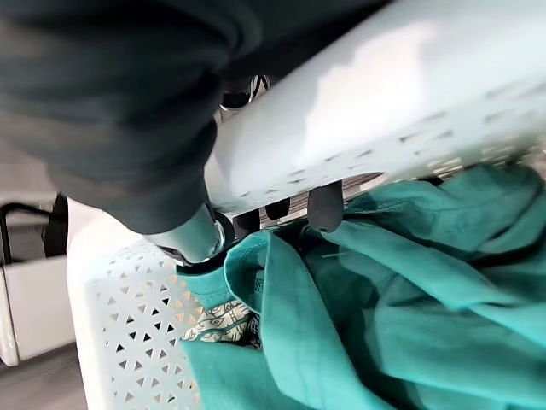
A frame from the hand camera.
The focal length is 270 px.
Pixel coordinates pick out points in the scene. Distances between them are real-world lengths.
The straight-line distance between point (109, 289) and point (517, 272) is 9 inches.
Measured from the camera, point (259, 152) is 3 inches away.
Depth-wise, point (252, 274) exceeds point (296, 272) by 1 inch.
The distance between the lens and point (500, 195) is 5 inches.
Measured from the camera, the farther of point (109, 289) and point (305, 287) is point (109, 289).
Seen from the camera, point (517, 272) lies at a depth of 4 inches.
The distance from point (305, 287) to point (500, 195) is 4 inches.
